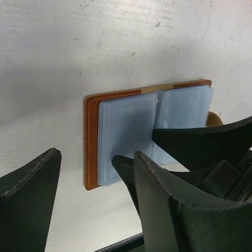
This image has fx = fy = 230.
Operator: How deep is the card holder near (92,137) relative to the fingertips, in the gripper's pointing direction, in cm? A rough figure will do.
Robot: ~5 centimetres
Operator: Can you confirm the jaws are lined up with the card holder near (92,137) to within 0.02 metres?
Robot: nope
